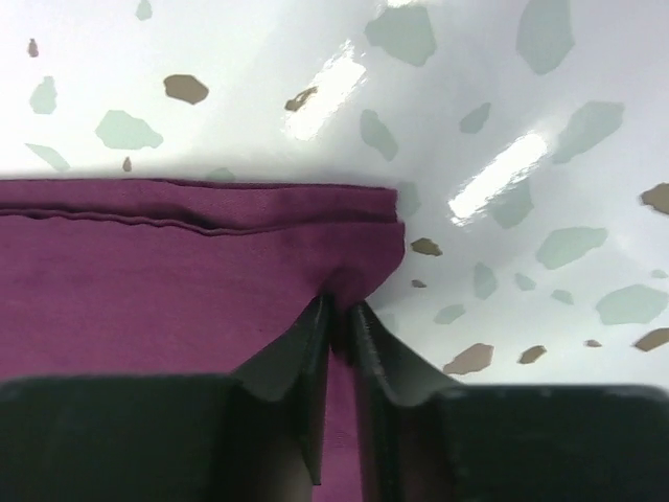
### Looking at this photo, what's the depth of point [652, 150], in millimetres? Just the number.
120

### Please determine how far apart point [413, 61] and point [124, 119] are. In millimetres, please. Just the number.
94

### What's the depth of point [125, 61] in this frame, in millimetres? Just the number.
126

### How far does the camera sit from point [591, 132], in millimetres? Just the number.
120

### Point [419, 128] — depth, in millimetres? Just the number.
124

### please estimate depth for point [516, 225]
In millimetres, please. Just the number.
134

### How far does the camera sit from point [413, 61], in millimetres? Just the number.
117

### I'd like the distance from the camera to point [124, 119]. In millimetres, please. Just the number.
133

